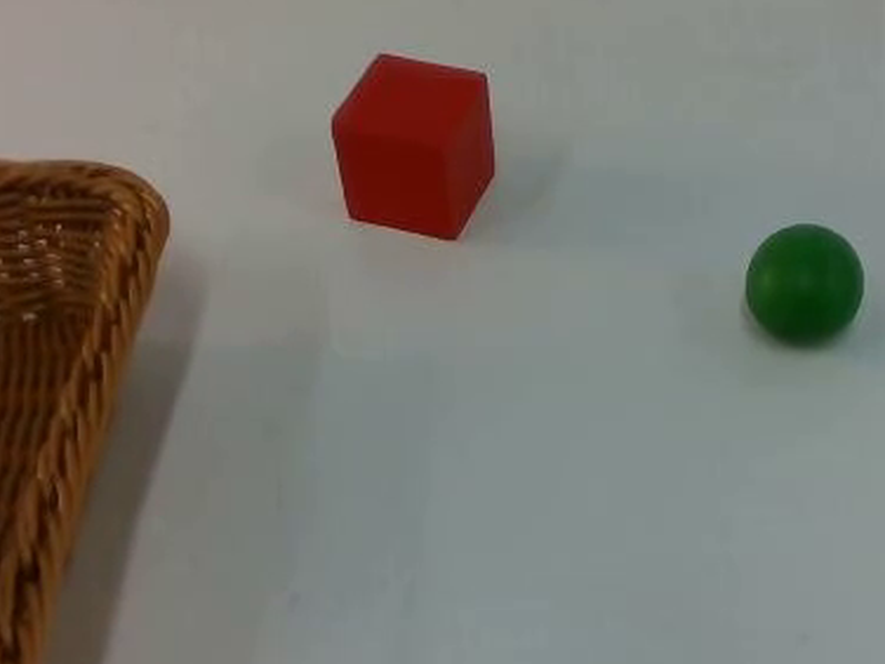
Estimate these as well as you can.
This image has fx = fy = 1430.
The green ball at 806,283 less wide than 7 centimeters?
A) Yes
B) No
A)
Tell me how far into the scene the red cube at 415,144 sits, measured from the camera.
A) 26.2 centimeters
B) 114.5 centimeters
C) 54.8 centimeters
C)
